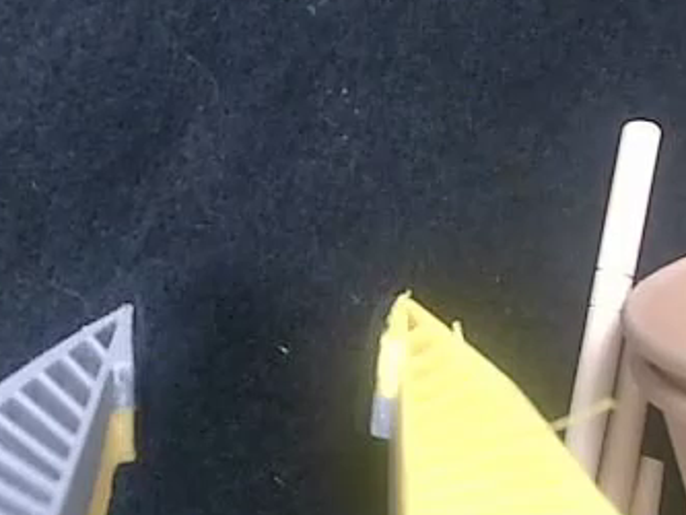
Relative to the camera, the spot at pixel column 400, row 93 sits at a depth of 15.4 cm.
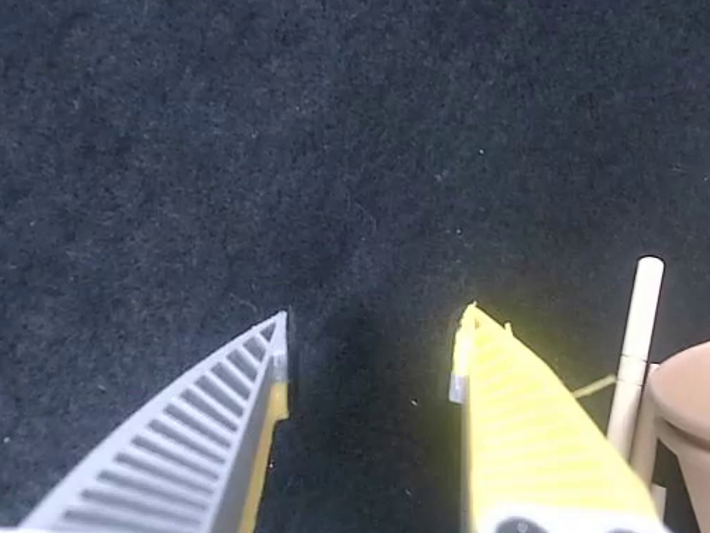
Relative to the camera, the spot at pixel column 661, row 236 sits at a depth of 16.2 cm.
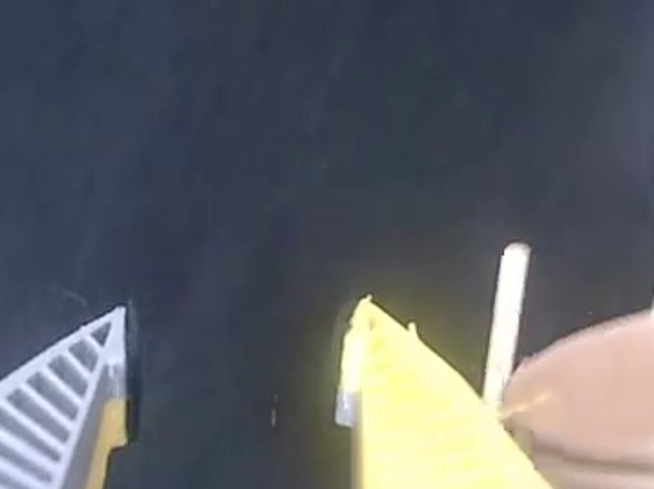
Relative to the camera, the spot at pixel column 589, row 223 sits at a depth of 20.7 cm.
